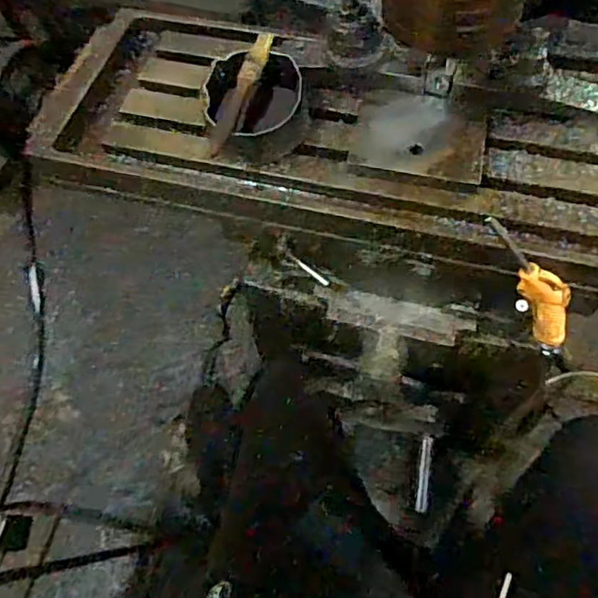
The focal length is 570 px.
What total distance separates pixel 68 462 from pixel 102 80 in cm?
92.6

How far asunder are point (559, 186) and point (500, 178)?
58 mm

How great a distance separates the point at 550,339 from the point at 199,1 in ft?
4.08

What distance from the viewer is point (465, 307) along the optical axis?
2.085ft

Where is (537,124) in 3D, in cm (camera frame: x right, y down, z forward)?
(24.5, -18.0, 54.5)

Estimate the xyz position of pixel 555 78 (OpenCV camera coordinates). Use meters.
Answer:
(0.253, -0.217, 0.514)

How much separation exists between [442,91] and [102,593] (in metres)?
1.19

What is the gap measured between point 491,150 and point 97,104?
44.3 cm

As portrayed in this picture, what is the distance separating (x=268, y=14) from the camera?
0.68 metres

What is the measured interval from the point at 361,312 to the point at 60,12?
1166 millimetres

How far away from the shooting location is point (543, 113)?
548 mm

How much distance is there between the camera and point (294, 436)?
694 mm

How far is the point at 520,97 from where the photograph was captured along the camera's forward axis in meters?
0.54

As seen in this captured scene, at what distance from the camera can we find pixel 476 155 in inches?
20.66

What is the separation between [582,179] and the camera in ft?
1.72

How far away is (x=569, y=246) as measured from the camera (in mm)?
523

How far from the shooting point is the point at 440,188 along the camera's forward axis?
527 millimetres

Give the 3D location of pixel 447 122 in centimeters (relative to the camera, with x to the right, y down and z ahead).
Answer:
(15.1, -18.0, 54.5)
